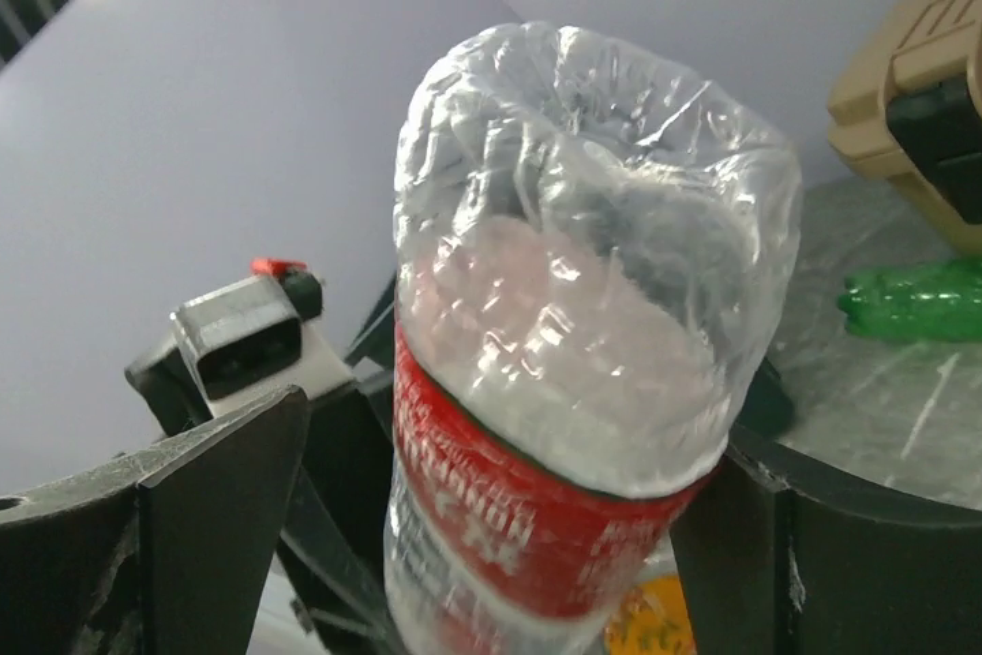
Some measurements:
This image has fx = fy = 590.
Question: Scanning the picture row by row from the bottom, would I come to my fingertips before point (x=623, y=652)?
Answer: No.

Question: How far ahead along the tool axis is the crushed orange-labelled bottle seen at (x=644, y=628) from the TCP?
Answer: About 0.030 meters, forward only.

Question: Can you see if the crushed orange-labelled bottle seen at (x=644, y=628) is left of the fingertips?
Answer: no

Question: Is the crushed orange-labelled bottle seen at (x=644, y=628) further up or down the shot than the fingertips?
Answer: The crushed orange-labelled bottle seen at (x=644, y=628) is further down in the shot.

